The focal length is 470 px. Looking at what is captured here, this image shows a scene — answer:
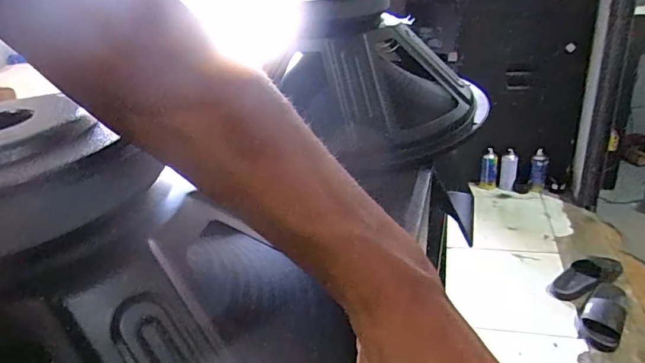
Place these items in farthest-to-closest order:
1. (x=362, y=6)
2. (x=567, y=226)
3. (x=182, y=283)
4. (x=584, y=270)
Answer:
(x=567, y=226)
(x=584, y=270)
(x=362, y=6)
(x=182, y=283)

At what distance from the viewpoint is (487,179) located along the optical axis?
202.5 centimetres

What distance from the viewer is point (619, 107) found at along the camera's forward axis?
1824 mm

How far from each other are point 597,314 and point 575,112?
86.9 cm

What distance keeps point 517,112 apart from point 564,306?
0.85m

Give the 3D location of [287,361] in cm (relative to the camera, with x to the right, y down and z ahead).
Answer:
(-1.9, 9.6, 25.2)

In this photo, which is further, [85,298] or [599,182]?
[599,182]

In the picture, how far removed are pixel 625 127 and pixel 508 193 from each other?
521 mm

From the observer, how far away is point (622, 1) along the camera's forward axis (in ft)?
5.31

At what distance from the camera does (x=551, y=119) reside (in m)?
1.89

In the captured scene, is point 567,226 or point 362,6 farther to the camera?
point 567,226

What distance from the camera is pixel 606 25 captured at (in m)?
1.70

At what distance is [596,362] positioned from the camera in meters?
1.22

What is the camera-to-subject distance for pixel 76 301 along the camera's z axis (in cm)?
21.7

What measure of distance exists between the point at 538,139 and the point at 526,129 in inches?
2.54

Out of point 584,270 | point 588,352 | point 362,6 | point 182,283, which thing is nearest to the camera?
point 182,283

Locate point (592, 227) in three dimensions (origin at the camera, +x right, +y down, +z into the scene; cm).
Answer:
(97.8, 16.6, 170.5)

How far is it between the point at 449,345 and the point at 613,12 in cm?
186.7

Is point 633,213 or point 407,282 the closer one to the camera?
point 407,282

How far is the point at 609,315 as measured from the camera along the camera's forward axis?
1.31 m

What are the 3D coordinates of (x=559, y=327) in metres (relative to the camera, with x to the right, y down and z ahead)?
(0.663, 0.407, 1.318)

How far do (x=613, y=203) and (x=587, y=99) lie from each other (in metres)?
0.41

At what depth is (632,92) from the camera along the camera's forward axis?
1.75m
